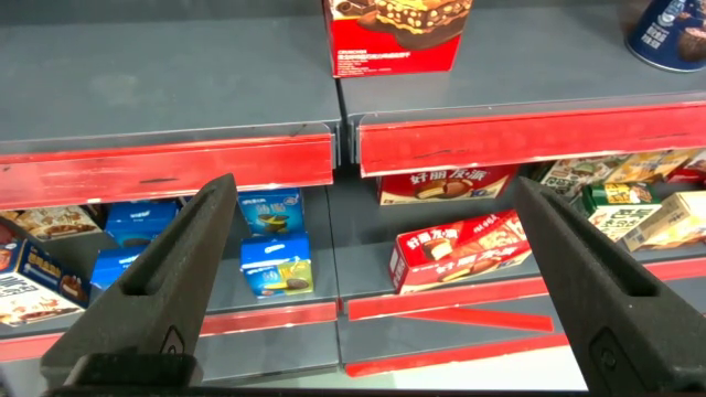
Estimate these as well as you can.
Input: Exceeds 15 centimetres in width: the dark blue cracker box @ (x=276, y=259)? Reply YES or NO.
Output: NO
